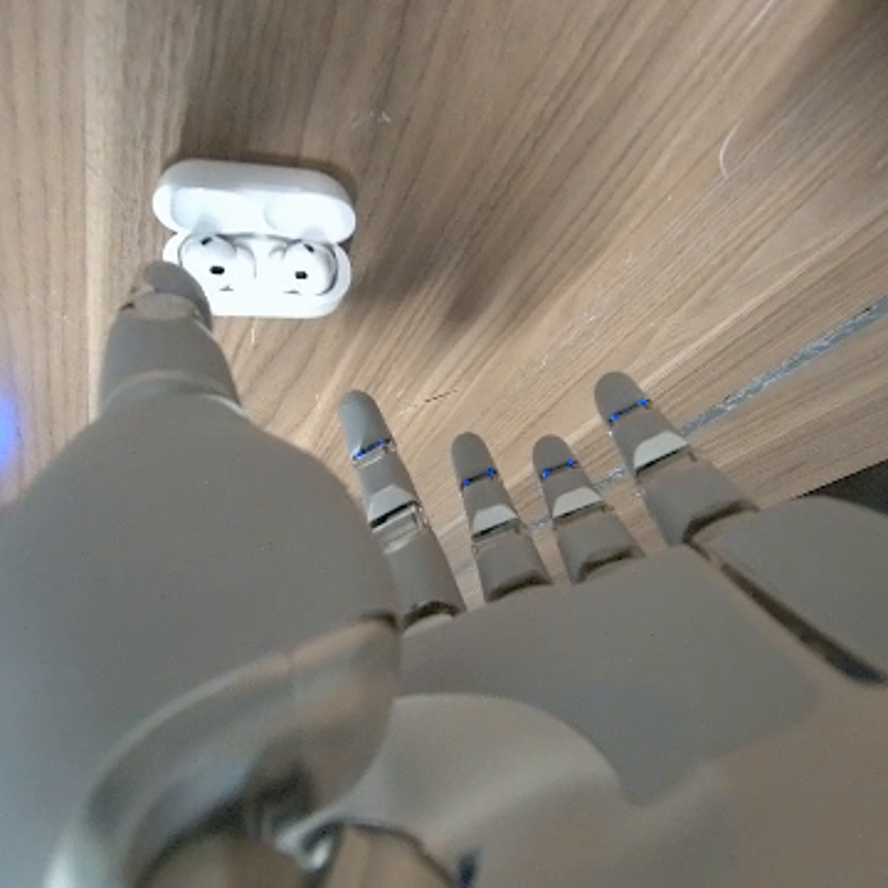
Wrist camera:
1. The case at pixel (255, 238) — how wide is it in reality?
Just about 5.4 cm.
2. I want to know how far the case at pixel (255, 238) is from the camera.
The depth is 17.6 cm.
